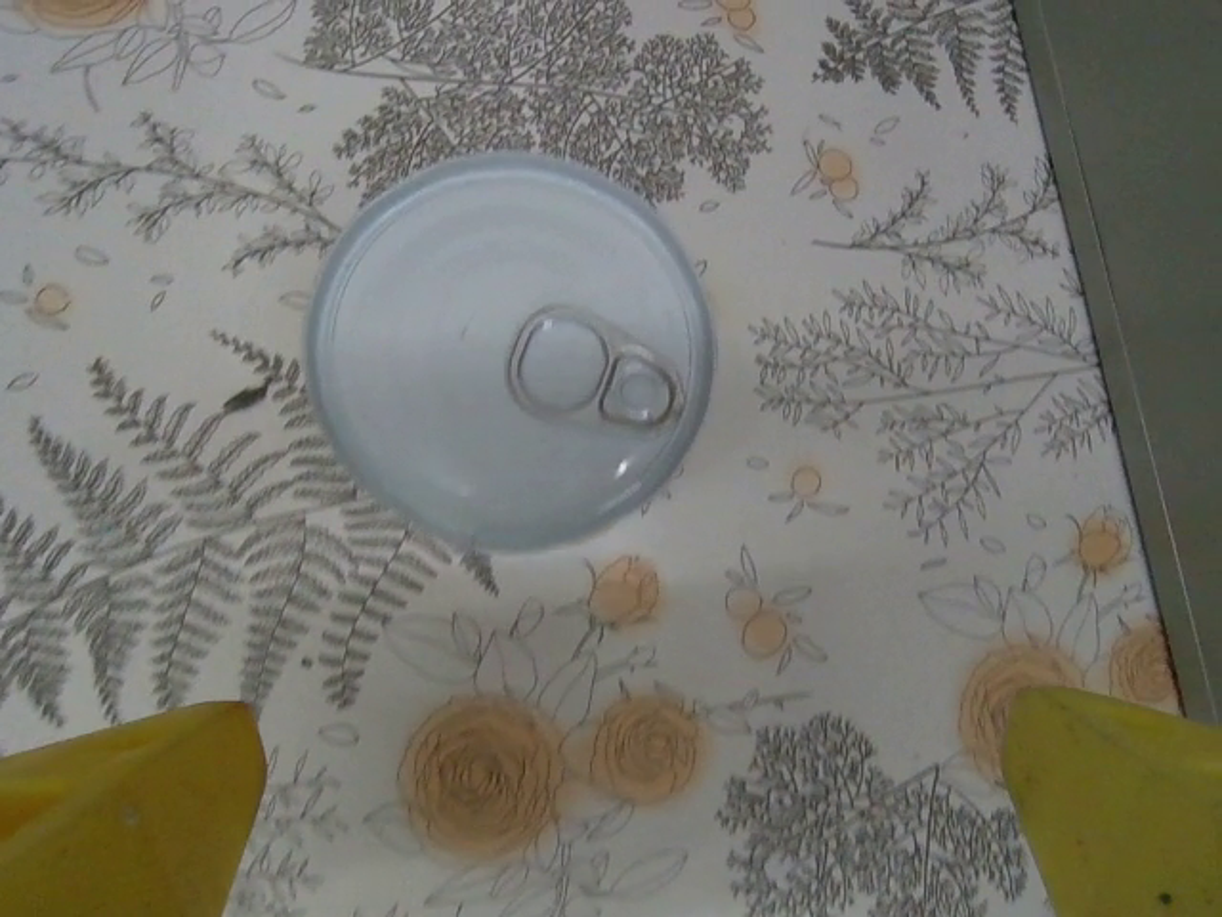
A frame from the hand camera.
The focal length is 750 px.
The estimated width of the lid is 7.4 cm.
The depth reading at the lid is 13.7 cm.
